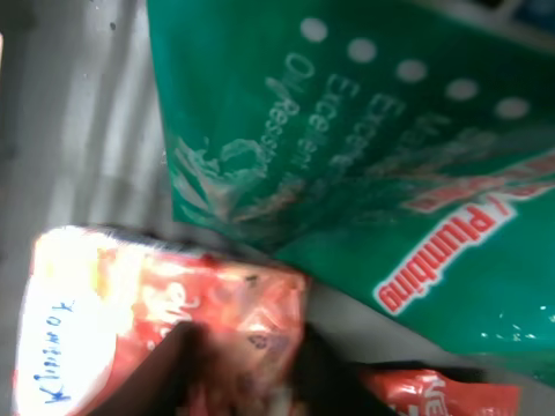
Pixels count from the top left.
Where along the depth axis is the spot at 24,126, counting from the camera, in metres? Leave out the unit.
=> 0.098
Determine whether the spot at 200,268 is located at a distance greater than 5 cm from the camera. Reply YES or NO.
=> YES
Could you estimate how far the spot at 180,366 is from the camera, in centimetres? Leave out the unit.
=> 7.2
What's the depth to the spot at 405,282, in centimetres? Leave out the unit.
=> 8.1
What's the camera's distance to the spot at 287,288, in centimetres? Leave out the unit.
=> 8.2
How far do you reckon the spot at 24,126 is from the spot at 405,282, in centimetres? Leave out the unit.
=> 10.5
